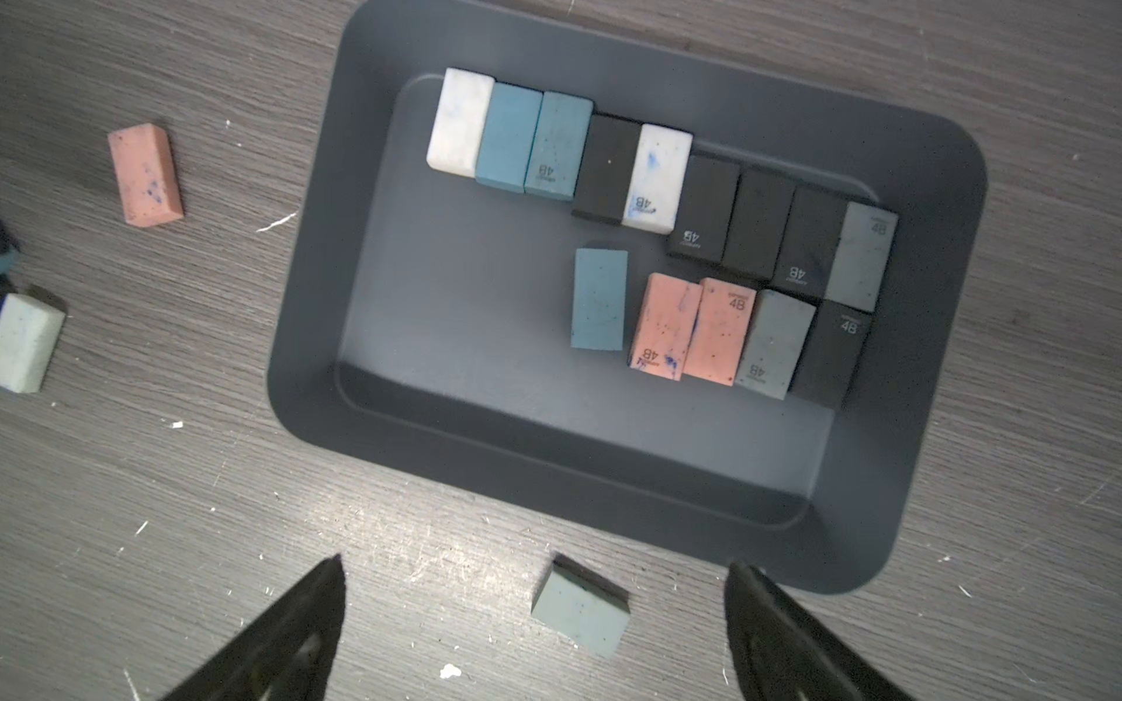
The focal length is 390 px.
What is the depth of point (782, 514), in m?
0.196
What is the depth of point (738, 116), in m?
0.174
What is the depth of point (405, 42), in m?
0.187
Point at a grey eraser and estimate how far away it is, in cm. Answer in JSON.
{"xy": [578, 614], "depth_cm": 19.6}
